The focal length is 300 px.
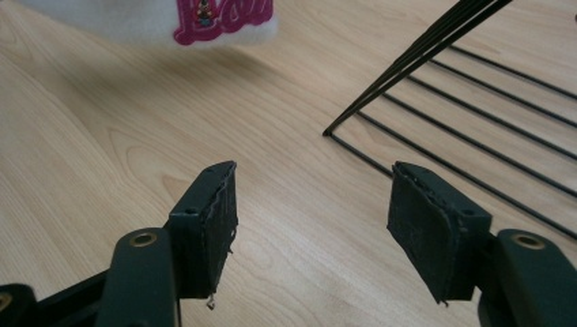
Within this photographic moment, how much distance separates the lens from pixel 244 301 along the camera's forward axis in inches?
6.62

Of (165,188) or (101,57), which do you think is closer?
(165,188)

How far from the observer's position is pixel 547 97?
0.240 m

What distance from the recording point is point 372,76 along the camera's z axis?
0.260m

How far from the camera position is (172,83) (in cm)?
26.5

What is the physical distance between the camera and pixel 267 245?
7.27 inches

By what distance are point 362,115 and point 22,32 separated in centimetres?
37.2

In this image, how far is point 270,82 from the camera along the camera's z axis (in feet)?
0.855

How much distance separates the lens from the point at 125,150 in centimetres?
22.8

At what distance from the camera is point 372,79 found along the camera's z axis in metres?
0.258

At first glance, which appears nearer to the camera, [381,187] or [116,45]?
[381,187]

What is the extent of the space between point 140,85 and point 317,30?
0.583 feet

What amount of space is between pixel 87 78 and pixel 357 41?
0.257 metres

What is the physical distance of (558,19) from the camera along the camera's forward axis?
29.4 cm

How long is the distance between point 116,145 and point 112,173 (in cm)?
2.7

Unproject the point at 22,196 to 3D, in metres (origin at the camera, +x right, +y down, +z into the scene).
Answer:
(-0.191, 0.024, 0.212)

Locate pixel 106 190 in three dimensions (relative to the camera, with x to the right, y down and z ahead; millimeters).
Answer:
(-130, 19, 210)

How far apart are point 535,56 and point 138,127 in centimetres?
35.5

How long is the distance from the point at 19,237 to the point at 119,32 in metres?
0.160

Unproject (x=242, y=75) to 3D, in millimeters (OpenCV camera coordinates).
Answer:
(-41, -79, 267)

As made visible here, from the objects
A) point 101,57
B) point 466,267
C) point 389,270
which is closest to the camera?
point 466,267

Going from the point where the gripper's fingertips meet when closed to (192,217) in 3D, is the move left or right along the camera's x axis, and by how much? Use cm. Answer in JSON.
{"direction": "left", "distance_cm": 3.1}

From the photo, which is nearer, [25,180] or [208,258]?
[208,258]

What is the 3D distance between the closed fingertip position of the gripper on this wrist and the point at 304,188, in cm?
9.3

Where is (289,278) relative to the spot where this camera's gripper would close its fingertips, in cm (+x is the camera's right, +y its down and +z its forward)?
(-0.8, 6.1, 6.2)

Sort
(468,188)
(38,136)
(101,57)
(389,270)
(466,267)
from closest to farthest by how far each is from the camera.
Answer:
(466,267), (389,270), (468,188), (38,136), (101,57)

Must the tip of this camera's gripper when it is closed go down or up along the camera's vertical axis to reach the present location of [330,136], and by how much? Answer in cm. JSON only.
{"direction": "up", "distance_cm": 2.7}
